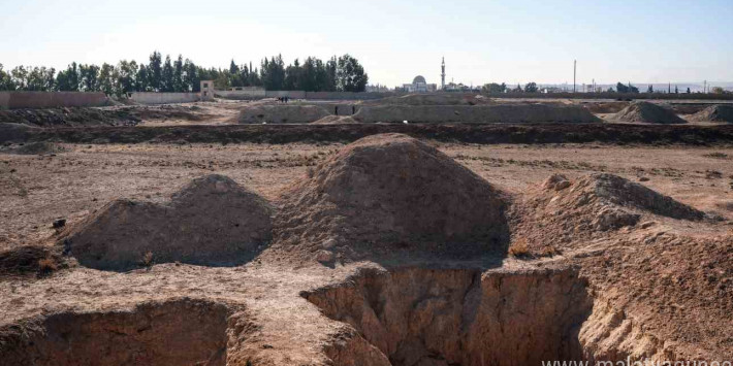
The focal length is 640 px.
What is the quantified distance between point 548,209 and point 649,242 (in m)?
2.77

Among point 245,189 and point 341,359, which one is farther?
point 245,189

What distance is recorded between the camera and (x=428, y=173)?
1456 centimetres

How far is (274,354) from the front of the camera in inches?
303

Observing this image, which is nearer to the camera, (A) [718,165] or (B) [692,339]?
(B) [692,339]

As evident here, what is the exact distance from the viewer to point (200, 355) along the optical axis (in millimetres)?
9360

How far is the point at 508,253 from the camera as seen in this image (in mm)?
12288

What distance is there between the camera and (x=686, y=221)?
12.5 m

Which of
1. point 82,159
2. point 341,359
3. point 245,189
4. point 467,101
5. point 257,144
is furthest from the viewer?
point 467,101

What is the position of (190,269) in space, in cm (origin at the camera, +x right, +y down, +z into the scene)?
(-320, 158, 1172)

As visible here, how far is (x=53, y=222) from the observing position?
48.8ft

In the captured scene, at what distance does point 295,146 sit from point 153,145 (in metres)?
7.33

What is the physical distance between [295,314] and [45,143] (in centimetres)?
2588

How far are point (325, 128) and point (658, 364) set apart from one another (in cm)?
2901

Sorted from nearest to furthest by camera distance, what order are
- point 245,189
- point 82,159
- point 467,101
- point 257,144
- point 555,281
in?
point 555,281 < point 245,189 < point 82,159 < point 257,144 < point 467,101

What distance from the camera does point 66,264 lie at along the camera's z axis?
1184 cm

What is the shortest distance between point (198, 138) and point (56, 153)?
747 cm

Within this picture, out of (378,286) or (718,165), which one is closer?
(378,286)

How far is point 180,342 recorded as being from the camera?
9.50 meters

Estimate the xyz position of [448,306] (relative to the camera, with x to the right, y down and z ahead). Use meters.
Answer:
(1.45, 2.18, 11.38)

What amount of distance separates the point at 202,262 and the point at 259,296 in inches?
99.4

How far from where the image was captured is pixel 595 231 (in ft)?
39.9

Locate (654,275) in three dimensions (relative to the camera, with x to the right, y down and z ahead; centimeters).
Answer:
(447, 144, 1004)
